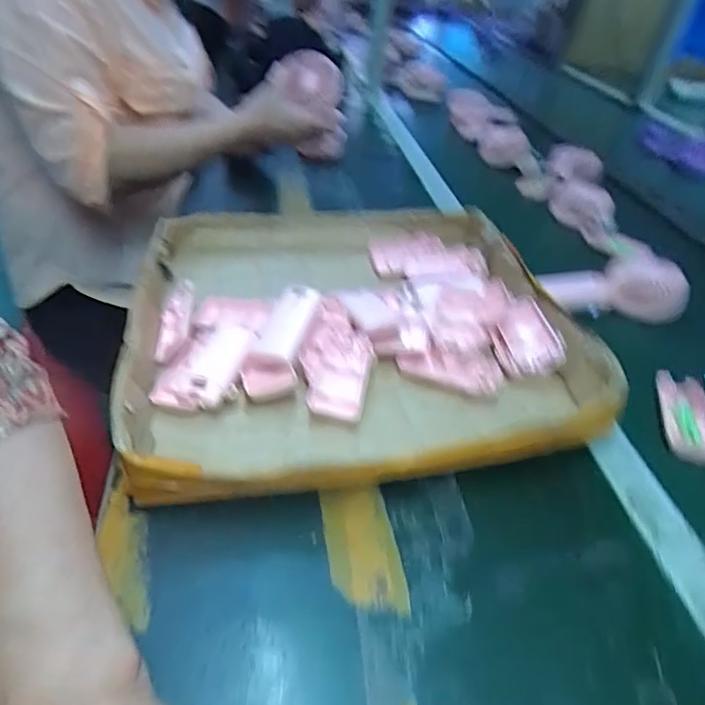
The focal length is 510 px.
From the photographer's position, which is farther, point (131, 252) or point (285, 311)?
point (131, 252)

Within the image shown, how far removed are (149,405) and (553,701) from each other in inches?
13.94

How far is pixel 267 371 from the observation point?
1.503 ft

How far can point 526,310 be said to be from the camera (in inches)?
21.40

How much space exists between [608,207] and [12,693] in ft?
2.879

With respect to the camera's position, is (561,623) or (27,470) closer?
(27,470)

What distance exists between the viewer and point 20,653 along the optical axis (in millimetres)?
206

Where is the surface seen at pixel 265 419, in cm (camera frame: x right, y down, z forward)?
(-7.5, 5.7, 43.3)

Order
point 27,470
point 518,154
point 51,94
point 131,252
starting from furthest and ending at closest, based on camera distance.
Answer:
point 518,154
point 131,252
point 51,94
point 27,470

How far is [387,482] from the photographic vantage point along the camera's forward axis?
0.393 metres

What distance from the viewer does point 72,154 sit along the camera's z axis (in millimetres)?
607

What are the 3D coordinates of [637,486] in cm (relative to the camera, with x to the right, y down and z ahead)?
(23.7, 11.1, 42.1)

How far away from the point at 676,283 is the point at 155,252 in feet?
2.049

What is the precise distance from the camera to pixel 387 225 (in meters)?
0.667

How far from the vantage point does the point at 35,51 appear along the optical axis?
0.563m

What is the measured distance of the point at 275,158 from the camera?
0.863m

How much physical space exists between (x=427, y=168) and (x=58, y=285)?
0.697 metres

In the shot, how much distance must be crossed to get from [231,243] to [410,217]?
23.3 centimetres

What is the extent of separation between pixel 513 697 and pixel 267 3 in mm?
1720

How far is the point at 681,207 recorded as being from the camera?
1.228 meters

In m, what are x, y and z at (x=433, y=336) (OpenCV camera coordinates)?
(0.079, -0.016, 0.494)

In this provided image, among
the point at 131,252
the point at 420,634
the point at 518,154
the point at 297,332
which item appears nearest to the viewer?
the point at 420,634

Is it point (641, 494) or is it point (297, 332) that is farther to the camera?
point (297, 332)
